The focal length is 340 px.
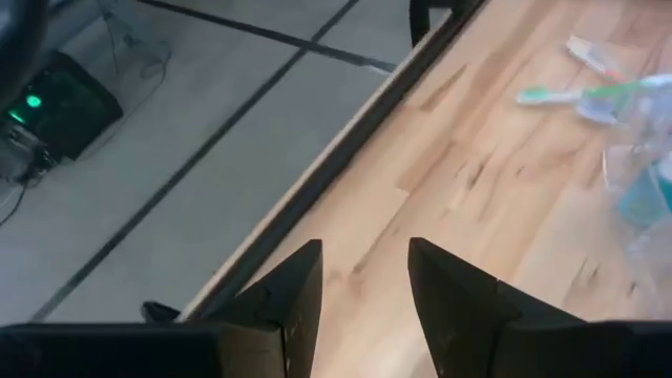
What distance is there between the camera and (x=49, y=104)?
226.5 centimetres

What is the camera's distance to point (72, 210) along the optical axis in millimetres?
2036

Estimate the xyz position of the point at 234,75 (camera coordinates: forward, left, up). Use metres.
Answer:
(2.234, 0.682, 0.772)

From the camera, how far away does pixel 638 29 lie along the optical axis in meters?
0.419

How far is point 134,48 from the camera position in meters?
2.912

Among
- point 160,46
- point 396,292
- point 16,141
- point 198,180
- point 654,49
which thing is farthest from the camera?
point 160,46

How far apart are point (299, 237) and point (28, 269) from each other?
2270 millimetres

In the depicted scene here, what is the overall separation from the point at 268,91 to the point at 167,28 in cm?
165.2

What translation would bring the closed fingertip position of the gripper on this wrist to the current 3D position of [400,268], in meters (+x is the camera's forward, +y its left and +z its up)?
(0.240, -0.054, -0.059)

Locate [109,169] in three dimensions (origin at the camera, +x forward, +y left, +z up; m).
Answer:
(2.138, 1.448, 0.144)

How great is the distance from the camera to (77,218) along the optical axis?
198.3cm

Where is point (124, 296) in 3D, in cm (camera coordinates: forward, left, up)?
(156.6, 99.3, -48.5)

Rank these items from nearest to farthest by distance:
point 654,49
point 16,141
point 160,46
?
point 654,49, point 16,141, point 160,46

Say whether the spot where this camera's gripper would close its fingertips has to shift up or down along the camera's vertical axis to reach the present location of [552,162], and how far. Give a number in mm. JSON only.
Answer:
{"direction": "up", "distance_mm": 51}

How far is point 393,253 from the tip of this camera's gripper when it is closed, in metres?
0.260

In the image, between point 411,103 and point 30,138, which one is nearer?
point 411,103

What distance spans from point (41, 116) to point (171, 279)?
168.4 centimetres

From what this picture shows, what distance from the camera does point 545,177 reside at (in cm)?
35.6

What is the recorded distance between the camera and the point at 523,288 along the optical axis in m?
0.307

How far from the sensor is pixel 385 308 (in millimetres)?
333

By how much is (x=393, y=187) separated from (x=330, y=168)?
0.276 ft

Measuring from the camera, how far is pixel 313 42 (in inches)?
82.70

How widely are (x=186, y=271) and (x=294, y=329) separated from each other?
164.4 cm

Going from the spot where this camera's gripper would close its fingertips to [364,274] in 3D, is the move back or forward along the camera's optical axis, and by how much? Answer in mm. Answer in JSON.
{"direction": "forward", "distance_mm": 248}

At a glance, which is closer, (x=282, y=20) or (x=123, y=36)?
(x=282, y=20)

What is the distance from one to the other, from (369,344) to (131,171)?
217.4cm

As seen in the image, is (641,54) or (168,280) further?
(168,280)
